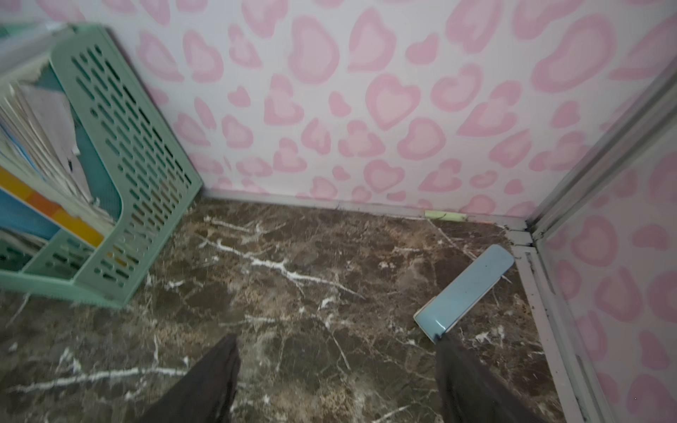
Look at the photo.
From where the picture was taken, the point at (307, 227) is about 439 mm away.
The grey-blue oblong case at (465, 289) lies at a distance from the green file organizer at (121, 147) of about 515 mm.
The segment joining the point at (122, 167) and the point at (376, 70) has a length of 388 mm.
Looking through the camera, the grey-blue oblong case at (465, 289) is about 305 mm away.
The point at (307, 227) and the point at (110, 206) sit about 291 mm from each other.
